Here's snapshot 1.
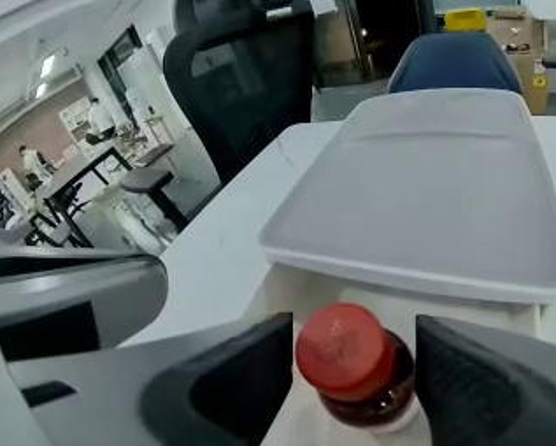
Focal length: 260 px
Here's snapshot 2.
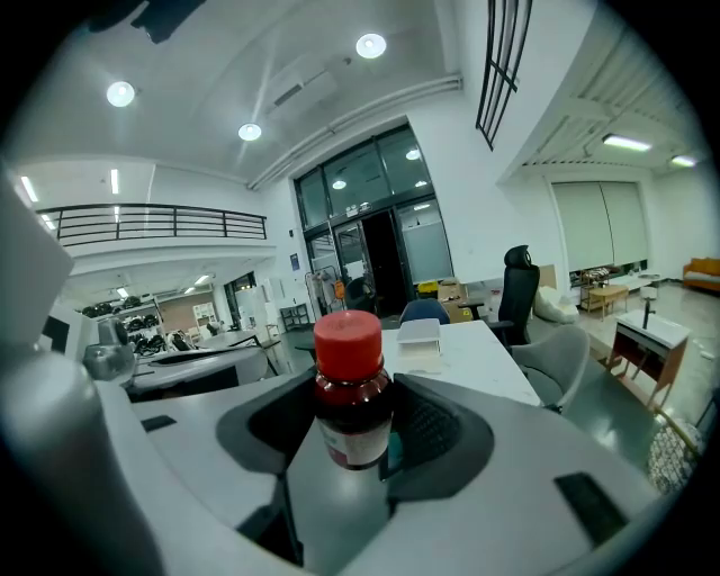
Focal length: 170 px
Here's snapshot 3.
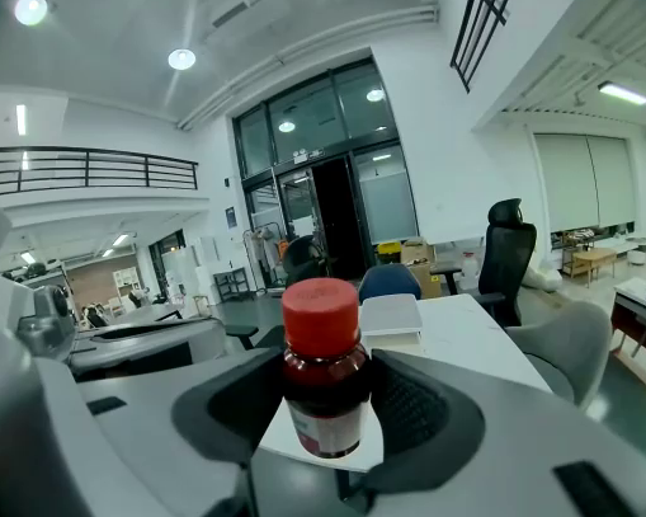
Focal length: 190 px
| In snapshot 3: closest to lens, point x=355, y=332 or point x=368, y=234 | Point x=355, y=332 |
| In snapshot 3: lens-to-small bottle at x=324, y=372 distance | 10.2 cm |
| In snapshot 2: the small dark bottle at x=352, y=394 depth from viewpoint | 10.5 cm |
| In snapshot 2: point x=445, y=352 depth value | 66.7 cm |
